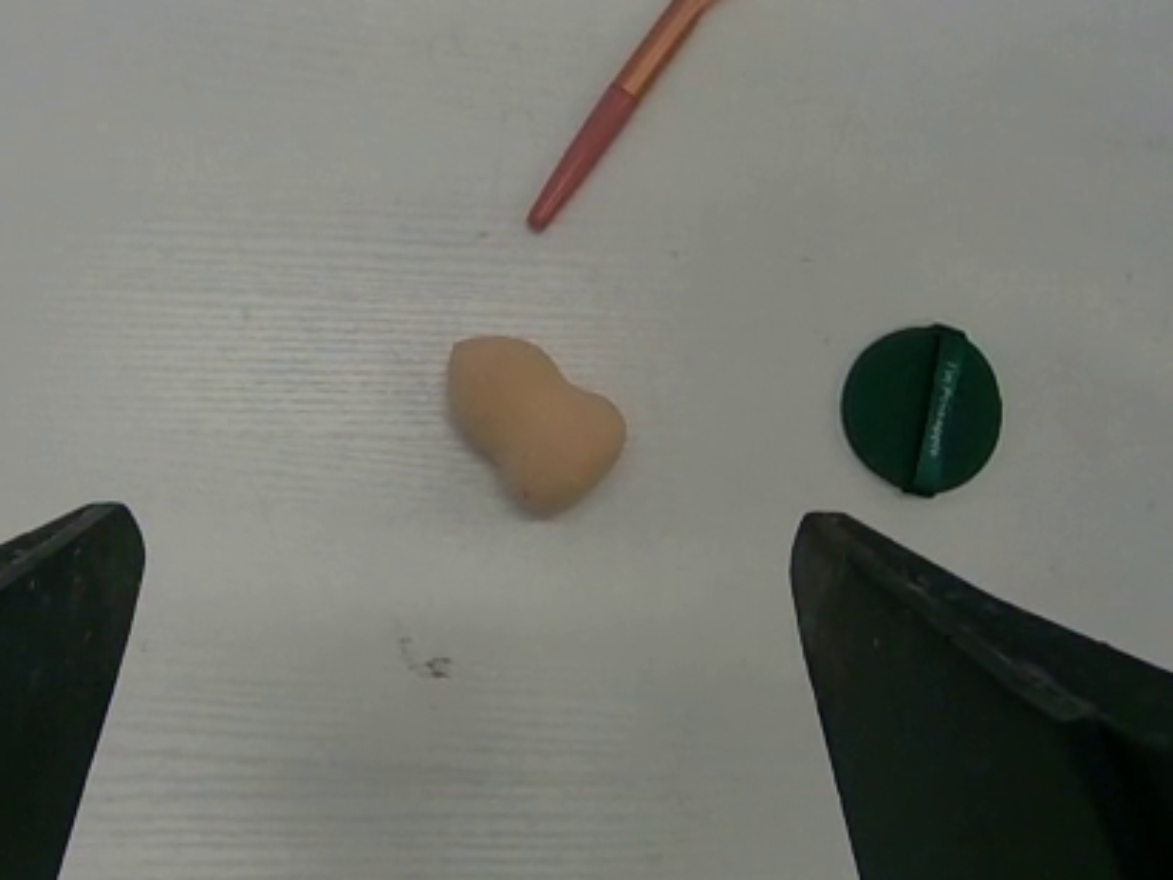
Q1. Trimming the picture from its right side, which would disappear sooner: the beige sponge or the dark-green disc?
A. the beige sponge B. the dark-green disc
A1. B. the dark-green disc

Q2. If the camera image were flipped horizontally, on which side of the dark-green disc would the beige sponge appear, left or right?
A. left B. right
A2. B. right

